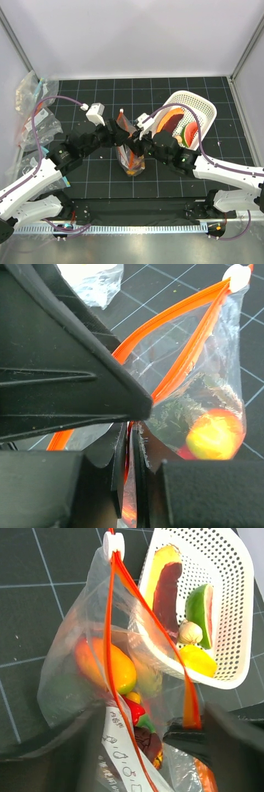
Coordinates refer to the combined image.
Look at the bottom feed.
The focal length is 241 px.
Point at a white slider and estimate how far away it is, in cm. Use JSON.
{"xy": [113, 542], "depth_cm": 13.2}
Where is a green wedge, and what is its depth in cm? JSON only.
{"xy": [197, 608], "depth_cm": 47.4}
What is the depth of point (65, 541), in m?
0.391
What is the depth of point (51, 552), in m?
0.374
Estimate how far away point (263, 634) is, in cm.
65.0
